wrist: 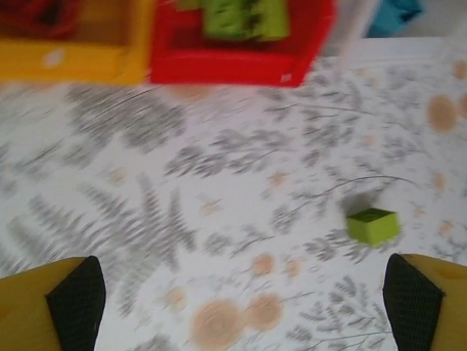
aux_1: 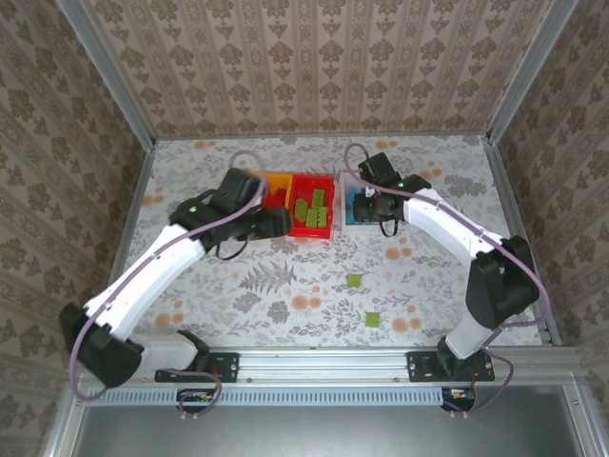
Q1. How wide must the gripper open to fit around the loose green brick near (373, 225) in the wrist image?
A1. around 4.2cm

